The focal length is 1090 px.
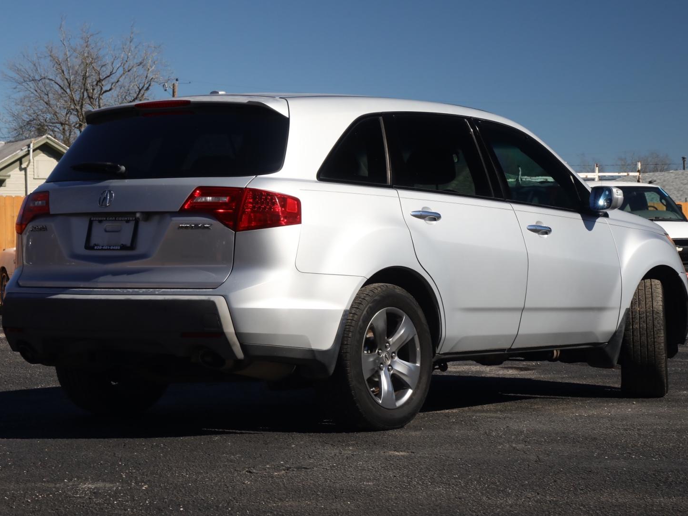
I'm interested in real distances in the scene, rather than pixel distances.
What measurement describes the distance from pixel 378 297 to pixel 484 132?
5.42 ft

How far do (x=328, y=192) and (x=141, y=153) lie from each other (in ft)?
3.42

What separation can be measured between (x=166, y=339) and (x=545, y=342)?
8.73 feet

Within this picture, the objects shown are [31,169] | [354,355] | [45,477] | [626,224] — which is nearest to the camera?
[45,477]

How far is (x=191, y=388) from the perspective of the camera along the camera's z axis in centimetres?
829

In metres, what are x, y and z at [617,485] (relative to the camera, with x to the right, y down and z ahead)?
(1.12, 0.93, 4.46)

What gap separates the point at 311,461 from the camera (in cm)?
494

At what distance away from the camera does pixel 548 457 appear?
5061 mm

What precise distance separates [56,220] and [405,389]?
2056mm

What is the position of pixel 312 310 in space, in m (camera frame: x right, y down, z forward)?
(-0.15, 0.25, 5.29)

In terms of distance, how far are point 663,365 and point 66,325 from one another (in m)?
3.99

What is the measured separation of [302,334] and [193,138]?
121 cm

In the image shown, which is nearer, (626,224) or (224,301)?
(224,301)

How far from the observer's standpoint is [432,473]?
4.68 m

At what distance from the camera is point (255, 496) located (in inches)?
167

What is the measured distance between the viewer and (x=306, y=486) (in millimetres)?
4412

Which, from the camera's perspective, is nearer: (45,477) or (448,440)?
(45,477)

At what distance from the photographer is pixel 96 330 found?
542 centimetres

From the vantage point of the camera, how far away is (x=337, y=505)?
161 inches

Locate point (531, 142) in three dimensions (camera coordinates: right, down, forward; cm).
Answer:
(121, -75, 707)

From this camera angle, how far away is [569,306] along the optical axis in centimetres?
689

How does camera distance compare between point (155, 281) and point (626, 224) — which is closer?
point (155, 281)

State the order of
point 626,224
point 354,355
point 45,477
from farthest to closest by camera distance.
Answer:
point 626,224 → point 354,355 → point 45,477
